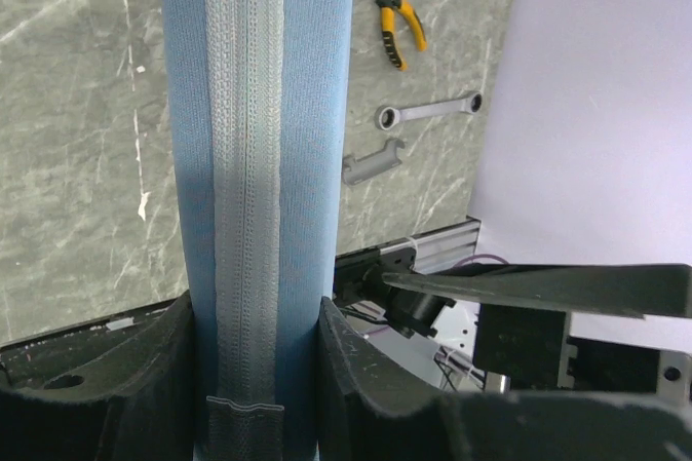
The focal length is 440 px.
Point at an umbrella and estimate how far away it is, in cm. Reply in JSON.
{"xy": [259, 144], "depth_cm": 9.7}
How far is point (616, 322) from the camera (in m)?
0.688
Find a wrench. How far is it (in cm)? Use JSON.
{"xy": [428, 108], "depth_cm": 65.7}
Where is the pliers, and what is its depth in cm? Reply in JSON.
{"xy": [388, 22], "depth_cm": 54.7}
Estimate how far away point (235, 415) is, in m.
0.113
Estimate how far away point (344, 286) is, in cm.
68.2
